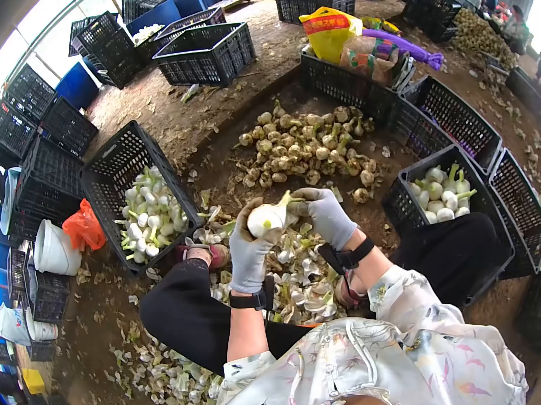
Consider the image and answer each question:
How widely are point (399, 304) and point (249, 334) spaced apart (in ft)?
0.855

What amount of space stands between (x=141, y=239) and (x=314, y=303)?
23.41 inches

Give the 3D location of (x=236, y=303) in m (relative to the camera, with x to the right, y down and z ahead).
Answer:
(-0.061, 0.172, 0.346)

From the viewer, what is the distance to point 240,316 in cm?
34.1

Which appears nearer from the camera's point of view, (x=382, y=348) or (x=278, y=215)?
(x=382, y=348)

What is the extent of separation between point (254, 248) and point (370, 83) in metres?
0.767

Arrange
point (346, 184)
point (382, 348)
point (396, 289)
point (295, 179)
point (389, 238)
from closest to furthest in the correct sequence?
1. point (382, 348)
2. point (396, 289)
3. point (389, 238)
4. point (346, 184)
5. point (295, 179)

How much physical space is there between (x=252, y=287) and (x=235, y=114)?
75.6 centimetres

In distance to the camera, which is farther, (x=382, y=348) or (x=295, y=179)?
(x=295, y=179)

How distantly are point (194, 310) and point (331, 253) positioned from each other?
28.4 centimetres

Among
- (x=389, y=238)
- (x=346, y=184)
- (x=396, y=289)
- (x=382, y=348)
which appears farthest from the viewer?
(x=346, y=184)

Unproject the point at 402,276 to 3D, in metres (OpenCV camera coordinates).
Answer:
(0.213, 0.119, 0.295)

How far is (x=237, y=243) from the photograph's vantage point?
0.360 meters

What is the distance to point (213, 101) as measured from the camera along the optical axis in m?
0.913

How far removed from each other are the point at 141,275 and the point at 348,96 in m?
1.197

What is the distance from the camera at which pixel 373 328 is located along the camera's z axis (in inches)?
10.21

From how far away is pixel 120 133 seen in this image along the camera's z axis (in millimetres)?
574

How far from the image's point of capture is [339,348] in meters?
0.237

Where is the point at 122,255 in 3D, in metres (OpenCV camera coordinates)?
(-0.496, 0.165, 0.594)

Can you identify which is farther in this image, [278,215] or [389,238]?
[389,238]

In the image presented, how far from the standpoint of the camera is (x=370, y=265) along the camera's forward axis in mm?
327

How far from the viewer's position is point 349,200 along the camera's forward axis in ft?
2.581

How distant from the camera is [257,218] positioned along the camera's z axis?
0.370m
